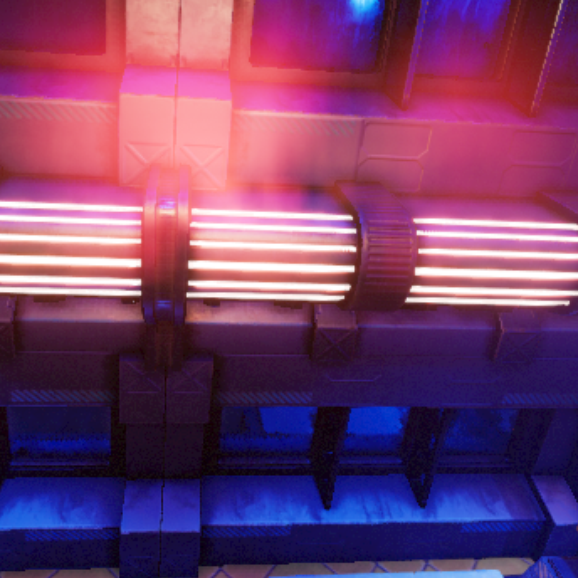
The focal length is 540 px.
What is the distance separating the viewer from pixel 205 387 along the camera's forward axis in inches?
208

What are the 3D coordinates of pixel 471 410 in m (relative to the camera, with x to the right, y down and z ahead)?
(2.20, 1.43, 7.23)

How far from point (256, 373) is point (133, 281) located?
6.73ft

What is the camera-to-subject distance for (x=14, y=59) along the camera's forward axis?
4.08 m

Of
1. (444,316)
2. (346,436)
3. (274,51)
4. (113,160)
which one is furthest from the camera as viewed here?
(346,436)

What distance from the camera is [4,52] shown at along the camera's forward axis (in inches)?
159

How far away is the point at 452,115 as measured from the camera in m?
4.57

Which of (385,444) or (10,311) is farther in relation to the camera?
(385,444)

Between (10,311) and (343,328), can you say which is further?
(343,328)

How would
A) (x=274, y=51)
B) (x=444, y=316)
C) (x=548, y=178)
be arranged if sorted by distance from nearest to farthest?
1. (x=274, y=51)
2. (x=548, y=178)
3. (x=444, y=316)

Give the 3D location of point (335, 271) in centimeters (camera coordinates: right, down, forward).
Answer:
(32, -15, 402)

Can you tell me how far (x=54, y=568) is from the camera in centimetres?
642

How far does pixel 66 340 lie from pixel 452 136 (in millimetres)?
3880

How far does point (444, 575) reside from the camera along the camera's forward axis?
250 inches

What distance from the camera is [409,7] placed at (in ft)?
14.4

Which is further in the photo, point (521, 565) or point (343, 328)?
point (521, 565)

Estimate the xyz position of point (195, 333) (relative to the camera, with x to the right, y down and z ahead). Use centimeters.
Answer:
(-90, 39, 511)

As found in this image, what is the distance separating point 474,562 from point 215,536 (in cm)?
323

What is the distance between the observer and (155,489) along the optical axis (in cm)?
647

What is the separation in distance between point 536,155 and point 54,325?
4531 mm

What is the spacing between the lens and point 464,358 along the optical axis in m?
5.82

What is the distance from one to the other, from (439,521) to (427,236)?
4.28m

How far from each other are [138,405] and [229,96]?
3.07m
